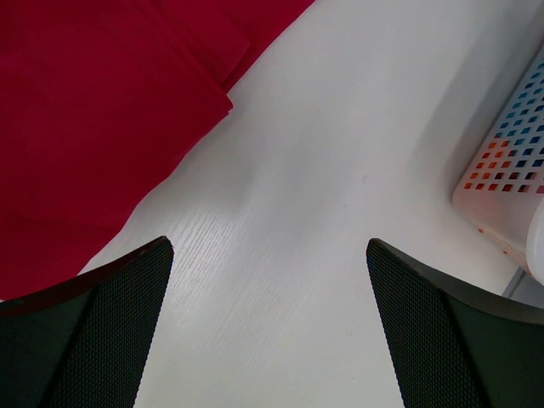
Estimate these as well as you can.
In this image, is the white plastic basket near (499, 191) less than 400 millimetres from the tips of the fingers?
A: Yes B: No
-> A
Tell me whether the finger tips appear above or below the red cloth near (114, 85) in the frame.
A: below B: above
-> A
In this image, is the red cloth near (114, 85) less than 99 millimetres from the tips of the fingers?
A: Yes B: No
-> B
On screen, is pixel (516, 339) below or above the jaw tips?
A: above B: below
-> B
